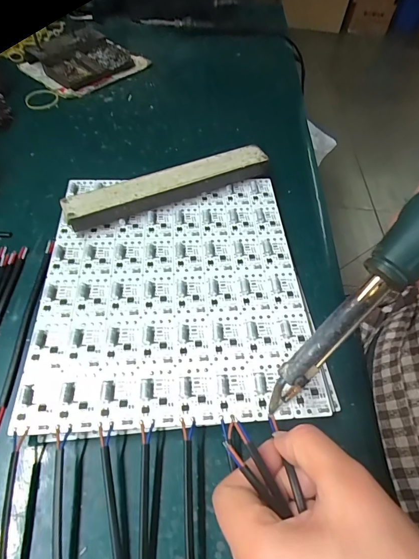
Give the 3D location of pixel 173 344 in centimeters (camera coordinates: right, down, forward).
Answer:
(-2.6, 4.8, 25.9)

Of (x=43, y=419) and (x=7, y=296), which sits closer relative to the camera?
(x=43, y=419)

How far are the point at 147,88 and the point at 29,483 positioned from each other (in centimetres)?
49.2

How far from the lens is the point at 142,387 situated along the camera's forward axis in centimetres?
23.4

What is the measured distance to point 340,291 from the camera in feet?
1.013

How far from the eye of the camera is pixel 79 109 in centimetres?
46.3

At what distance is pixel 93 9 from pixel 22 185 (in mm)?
442

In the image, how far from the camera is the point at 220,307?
0.280m

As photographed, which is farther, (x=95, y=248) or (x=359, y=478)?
(x=95, y=248)

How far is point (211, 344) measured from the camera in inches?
10.25

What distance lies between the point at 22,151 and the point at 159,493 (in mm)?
383

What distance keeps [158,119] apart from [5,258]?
0.264 metres

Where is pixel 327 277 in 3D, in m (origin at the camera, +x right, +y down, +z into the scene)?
(0.107, -0.002, 0.320)

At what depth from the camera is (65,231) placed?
31.6cm

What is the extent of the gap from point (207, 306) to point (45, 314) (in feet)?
0.402

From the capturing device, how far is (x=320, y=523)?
6.13 inches

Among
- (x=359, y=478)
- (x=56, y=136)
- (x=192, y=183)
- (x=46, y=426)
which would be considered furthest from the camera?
(x=56, y=136)

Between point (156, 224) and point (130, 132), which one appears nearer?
point (156, 224)

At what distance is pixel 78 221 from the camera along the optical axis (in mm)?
303

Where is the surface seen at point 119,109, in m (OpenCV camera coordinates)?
(-0.119, -0.225, 0.468)

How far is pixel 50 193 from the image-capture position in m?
0.372

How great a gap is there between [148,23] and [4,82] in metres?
0.273

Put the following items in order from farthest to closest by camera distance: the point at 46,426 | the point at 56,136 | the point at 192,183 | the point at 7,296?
the point at 56,136
the point at 192,183
the point at 7,296
the point at 46,426
